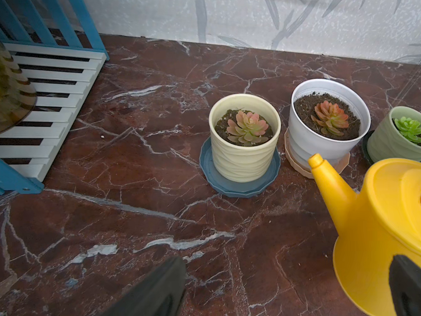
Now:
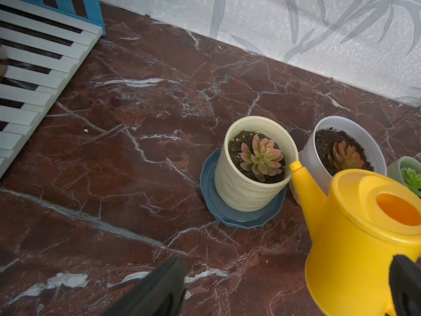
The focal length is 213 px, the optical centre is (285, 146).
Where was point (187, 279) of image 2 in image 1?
[198, 242]
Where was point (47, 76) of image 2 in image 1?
[67, 99]
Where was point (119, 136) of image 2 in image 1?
[129, 137]
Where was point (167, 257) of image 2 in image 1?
[180, 226]
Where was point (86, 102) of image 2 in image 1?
[100, 115]
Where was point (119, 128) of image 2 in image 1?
[128, 130]
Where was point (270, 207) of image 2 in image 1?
[268, 175]
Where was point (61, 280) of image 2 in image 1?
[97, 250]
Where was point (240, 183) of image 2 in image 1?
[229, 152]
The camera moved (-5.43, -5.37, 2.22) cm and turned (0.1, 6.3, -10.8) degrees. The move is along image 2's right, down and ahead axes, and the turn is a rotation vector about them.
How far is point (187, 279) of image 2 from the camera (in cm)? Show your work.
Same point in image 1: (198, 242)
Lens distortion: small, but non-square pixels can throw off triangulation
Depth ≈ 25.6 cm
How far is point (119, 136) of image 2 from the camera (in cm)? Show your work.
Same point in image 1: (129, 137)
Lens distortion: small
Without the rotation = (129, 137) rotated by (-0.1, -6.3, 10.8) degrees = (95, 102)
Shift in y = 102 − 136 = -34 px
Pixels from centre = 102 − 146 = -44 px
Depth = (focal length × move down − pixels from centre × move ahead) ÷ shift = (213 × (-5.37) − (-44) × 2.22) ÷ (-34) = (-1143.81 − (-97.68)) ÷ (-34) = -1046.13 ÷ (-34) = 30.8 cm
